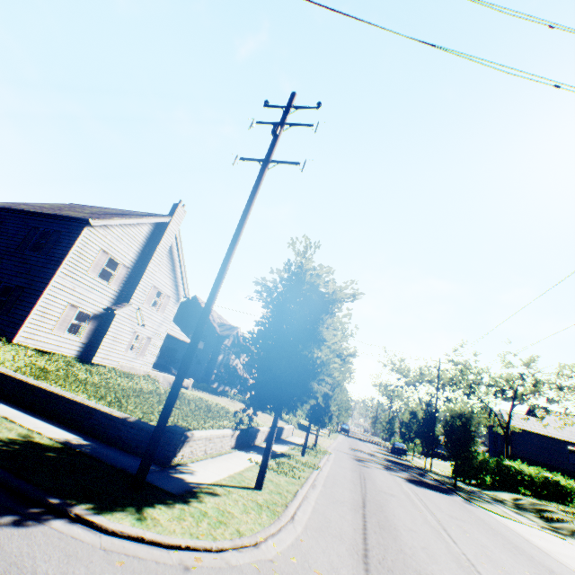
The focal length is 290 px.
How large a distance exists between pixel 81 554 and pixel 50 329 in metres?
15.0

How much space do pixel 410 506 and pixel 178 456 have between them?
9.84 metres

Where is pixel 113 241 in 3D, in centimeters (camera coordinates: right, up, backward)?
(-1062, 283, -1756)

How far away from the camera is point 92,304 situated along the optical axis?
16984 millimetres

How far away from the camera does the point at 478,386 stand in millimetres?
37281

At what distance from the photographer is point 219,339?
129 feet

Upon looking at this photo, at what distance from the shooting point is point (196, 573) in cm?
391

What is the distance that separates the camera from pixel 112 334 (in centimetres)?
1795

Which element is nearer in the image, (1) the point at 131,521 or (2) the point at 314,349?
(1) the point at 131,521

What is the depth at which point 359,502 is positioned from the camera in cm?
1008

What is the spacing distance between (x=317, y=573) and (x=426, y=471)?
30.4 metres

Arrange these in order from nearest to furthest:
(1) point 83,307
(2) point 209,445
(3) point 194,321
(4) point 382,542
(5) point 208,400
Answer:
1. (4) point 382,542
2. (2) point 209,445
3. (1) point 83,307
4. (5) point 208,400
5. (3) point 194,321

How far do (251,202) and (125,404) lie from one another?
11.5 metres

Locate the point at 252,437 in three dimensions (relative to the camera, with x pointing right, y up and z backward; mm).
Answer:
(-1762, -7471, -14273)

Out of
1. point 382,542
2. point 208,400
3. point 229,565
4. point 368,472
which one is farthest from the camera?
point 208,400

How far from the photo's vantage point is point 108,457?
22.7 feet

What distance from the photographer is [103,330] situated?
58.1 feet

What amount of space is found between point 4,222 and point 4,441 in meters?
17.4

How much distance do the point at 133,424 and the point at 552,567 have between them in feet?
45.2

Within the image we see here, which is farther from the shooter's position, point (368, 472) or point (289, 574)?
point (368, 472)

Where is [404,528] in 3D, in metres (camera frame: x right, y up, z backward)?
(3.53, -7.26, -8.66)

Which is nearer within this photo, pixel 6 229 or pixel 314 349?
pixel 314 349

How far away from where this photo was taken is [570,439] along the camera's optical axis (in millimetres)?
37875
